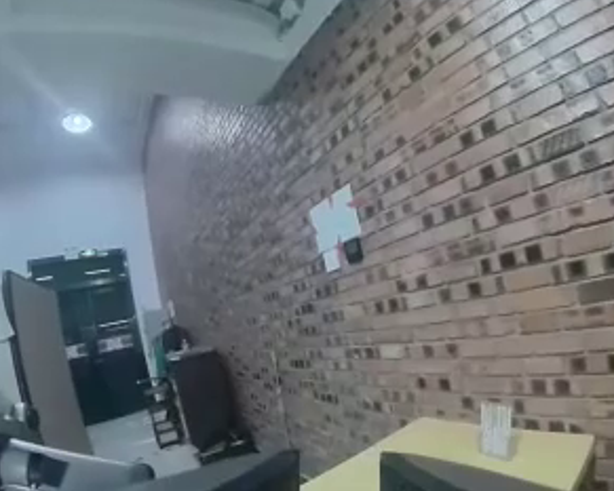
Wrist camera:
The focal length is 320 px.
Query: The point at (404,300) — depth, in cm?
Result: approx. 107.9 centimeters
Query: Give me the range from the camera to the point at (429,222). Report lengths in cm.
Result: approx. 98.1 centimeters
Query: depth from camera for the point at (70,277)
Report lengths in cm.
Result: approx. 481.0 centimeters
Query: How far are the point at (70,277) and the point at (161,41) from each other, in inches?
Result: approx. 197.0 inches
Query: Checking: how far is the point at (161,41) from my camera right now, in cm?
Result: approx. 134.0 centimeters
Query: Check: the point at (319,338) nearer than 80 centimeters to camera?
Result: no
